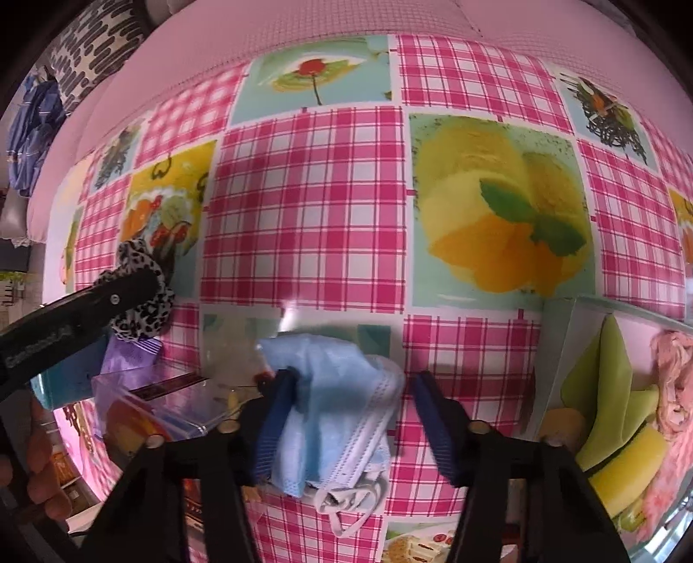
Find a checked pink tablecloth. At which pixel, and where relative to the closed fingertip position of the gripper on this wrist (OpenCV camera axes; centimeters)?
(302, 208), offset (-2.7, -9.0, 0.7)

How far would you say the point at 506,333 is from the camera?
0.118 metres

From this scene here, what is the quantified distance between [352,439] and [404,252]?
9.2 centimetres

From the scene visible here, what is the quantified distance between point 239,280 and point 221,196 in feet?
0.193

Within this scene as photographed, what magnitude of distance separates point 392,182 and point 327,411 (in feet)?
0.382

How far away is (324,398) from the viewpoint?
0.109 metres

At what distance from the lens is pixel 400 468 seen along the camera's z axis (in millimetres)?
127

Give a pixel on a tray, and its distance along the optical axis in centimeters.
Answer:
[558,346], 8.7 centimeters

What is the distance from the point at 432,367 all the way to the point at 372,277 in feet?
0.175

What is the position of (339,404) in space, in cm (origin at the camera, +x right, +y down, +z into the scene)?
(-0.5, 4.2, 10.9)

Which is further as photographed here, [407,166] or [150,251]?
[150,251]

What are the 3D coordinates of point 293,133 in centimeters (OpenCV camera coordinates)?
(-3.6, -10.7, 13.7)

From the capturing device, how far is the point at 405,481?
0.126 metres

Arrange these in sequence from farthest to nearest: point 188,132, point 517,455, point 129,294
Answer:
point 188,132 > point 129,294 > point 517,455

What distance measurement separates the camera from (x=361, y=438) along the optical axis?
111 mm

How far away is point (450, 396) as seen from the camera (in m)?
0.123

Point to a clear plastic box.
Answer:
[173,407]

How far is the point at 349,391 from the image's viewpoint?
108mm

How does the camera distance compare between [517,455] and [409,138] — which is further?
[409,138]

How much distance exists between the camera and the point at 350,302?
132 millimetres
